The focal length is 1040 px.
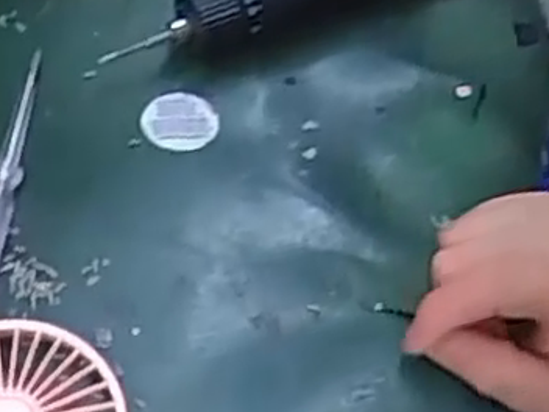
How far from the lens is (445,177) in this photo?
47.1 cm

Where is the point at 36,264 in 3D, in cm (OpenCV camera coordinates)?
(-9.9, 2.4, 42.7)

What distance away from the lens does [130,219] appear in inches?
17.41

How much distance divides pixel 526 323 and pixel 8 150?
225 mm

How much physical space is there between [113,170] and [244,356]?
104mm

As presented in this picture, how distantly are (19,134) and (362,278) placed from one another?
0.161 metres

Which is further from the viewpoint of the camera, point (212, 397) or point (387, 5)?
point (387, 5)

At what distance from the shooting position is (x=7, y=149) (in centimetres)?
44.8

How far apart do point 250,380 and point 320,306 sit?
0.044 meters

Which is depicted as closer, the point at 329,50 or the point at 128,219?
the point at 128,219

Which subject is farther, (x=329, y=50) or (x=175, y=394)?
(x=329, y=50)

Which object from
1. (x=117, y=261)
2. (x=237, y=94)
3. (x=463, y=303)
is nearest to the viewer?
(x=463, y=303)

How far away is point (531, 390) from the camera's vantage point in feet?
1.321

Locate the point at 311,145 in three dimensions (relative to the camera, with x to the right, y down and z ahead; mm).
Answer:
(16, -27, 476)

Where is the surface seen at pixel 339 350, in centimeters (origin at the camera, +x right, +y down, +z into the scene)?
(2.6, 5.8, 41.8)

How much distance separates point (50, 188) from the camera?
44.6cm

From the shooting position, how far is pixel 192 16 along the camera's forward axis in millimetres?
476

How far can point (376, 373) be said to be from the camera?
411 mm

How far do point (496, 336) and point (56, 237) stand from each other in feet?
0.598

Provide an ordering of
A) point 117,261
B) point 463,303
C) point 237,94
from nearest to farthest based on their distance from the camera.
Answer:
point 463,303 → point 117,261 → point 237,94

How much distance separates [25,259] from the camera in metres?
0.427

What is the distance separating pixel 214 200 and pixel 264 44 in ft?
0.295

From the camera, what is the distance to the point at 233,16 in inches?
18.94
